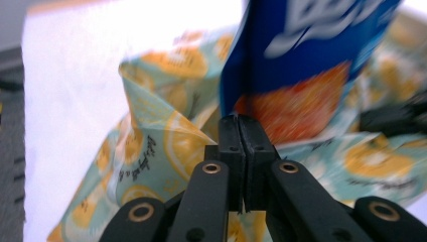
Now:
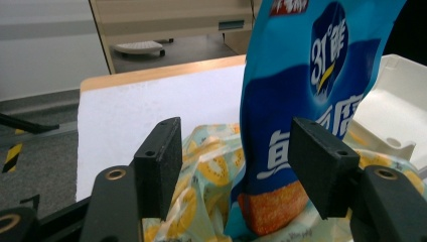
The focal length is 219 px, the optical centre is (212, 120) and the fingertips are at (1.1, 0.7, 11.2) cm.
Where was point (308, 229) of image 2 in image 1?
[328, 139]
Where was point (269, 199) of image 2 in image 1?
[286, 101]
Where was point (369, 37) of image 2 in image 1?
out of view
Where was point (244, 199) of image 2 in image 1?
[246, 104]
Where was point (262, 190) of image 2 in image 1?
[277, 81]
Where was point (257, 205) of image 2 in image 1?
[267, 114]
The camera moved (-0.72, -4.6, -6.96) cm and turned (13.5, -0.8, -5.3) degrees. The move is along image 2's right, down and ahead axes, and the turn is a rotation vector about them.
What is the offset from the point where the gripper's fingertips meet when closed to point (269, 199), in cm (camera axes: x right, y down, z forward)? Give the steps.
Match in image 1: (286, 101)
Lens distortion: small
Without the rotation = (286, 101) rotated by (-13.5, 0.8, 5.3) degrees = (289, 160)
Parallax in y = 160 - 199 = -39 px
Pixels from centre = 160 - 120 = 40 px
Depth = (focal length × move down - pixels from centre × move ahead) / parallax = (219 × (-4.6) - 40 × (-6.96)) / (-39) = (-1007.4 - (-278.4)) / (-39) = -729 / (-39) = 18.7 cm
Right of the camera = (x - centre x) × depth / focal length = (269 - 212) × 18.7 / 219 = 4.9 cm
Down from the camera = (y - centre y) × depth / focal length = (199 - 120) × 18.7 / 219 = 6.7 cm
From the fingertips = (right, down, depth) - fingertips = (4.9, 6.7, 18.7) - (1.1, 0.7, 11.2) = (3.8, 6.0, 7.5) cm
Would closing now pinch that exact spot? no
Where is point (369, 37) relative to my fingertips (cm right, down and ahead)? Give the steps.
Match in image 1: out of view, so can't triangulate
Estimated depth ≈ 16.4 cm
Right of the camera ≈ 11.9 cm
Down from the camera ≈ -6.3 cm
From the fingertips = (right, down, depth) - fingertips = (11.9, -6.3, 16.4) - (1.1, 0.7, 11.2) = (10.8, -7.0, 5.2) cm
Would closing now pinch that exact spot? no
